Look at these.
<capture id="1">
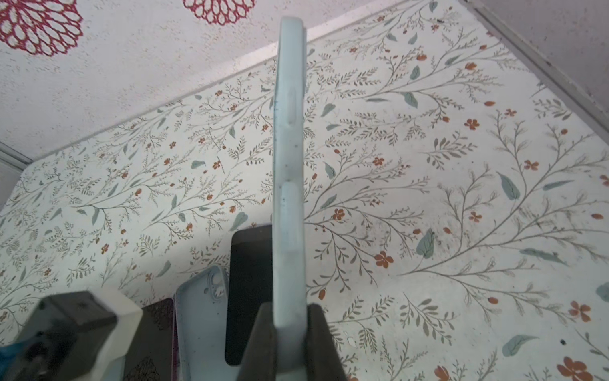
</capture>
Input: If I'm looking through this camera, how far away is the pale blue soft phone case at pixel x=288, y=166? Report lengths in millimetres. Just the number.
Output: 93
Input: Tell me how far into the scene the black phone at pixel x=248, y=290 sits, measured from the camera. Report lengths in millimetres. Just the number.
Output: 334
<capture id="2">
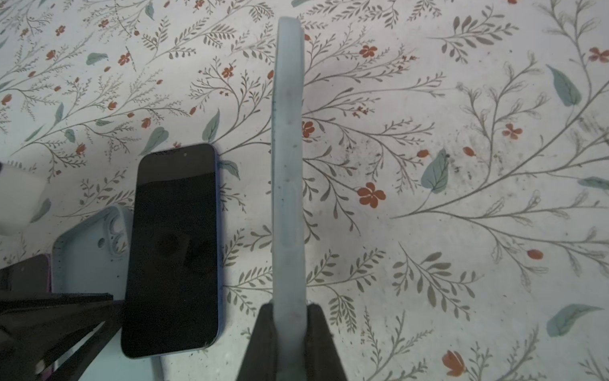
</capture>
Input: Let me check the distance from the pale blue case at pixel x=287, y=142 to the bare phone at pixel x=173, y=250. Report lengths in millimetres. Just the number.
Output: 161
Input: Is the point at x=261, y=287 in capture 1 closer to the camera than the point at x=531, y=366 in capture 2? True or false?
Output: false
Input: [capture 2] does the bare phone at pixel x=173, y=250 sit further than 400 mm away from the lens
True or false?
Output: false
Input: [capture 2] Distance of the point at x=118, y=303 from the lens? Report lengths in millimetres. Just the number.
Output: 196
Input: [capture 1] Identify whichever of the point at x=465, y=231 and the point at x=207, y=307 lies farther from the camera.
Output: point at x=207, y=307
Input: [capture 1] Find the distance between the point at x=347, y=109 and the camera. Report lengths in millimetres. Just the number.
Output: 440
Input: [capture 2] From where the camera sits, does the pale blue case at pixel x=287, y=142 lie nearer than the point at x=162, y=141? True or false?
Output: true
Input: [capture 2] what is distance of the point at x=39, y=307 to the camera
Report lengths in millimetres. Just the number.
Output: 165
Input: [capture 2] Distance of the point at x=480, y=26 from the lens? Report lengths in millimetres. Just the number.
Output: 226
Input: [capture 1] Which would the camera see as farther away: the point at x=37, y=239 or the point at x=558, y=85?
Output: point at x=37, y=239
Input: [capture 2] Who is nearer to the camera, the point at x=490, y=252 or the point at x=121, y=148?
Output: point at x=490, y=252
